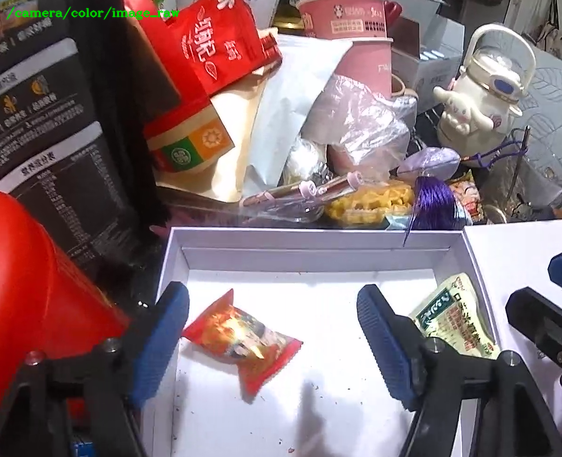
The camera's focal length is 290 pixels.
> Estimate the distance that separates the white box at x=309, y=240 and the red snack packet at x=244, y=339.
78 mm.
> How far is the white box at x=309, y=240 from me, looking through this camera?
196 mm.
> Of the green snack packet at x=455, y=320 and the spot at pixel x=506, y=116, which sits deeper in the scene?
The spot at pixel x=506, y=116.
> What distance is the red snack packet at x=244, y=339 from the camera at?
169 mm.
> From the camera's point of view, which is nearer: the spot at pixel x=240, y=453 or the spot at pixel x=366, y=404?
The spot at pixel x=240, y=453.
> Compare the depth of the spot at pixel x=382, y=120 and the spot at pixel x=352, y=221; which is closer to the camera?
The spot at pixel x=382, y=120.
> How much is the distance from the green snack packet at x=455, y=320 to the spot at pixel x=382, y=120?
150 mm.
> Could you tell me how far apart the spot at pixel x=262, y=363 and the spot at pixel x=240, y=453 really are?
72 mm.
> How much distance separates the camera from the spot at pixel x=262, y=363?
167 mm.
